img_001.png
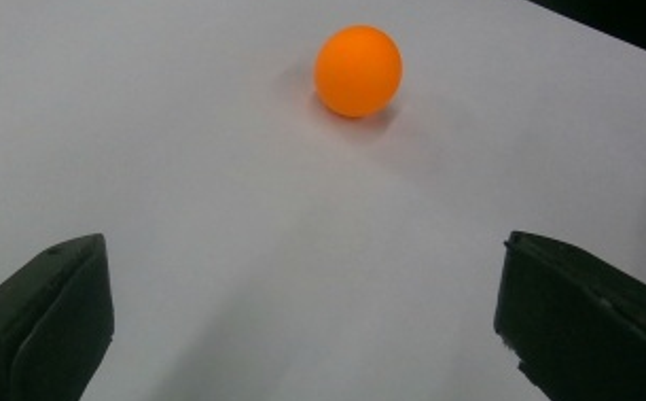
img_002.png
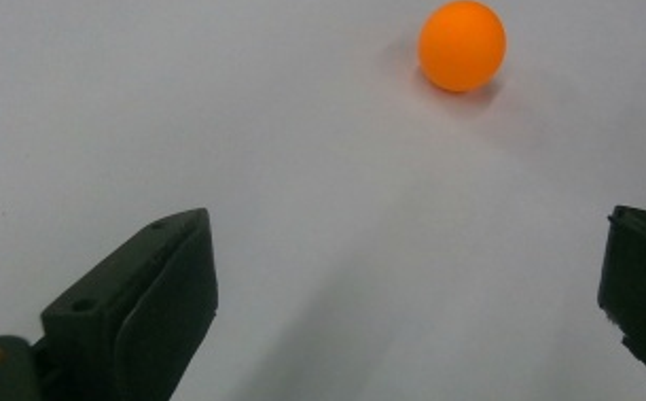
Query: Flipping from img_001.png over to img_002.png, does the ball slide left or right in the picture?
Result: right
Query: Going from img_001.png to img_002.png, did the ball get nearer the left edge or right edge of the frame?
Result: right edge
